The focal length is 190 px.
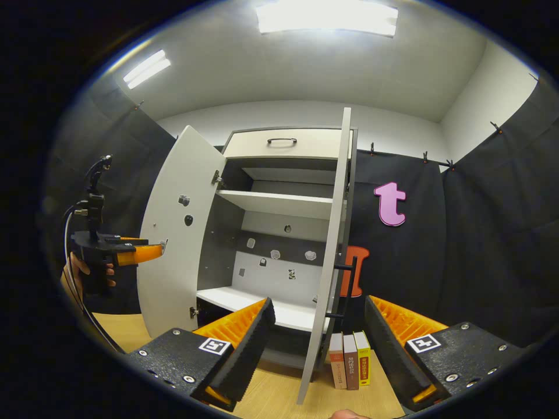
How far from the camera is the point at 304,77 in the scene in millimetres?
1759

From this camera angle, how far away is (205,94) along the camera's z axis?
2.374 metres

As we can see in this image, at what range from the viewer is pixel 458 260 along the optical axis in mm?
551

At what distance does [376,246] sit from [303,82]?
7.645 feet

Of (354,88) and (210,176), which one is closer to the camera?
(210,176)

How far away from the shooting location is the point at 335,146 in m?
0.613

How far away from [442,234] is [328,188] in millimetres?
699

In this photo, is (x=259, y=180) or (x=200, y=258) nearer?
(x=200, y=258)

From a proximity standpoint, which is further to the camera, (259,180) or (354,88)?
(354,88)

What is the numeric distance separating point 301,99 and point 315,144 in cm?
214.9

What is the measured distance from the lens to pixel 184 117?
2.815m

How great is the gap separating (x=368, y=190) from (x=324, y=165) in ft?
1.546

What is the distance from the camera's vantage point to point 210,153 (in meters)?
0.690

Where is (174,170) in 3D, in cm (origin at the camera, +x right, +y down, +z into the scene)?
(-37.2, -15.2, 56.3)

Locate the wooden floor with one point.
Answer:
(282,396)

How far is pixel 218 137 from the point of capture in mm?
2270

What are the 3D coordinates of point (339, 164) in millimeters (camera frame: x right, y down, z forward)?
(103, -91, 305)

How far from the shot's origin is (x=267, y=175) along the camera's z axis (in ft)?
3.007
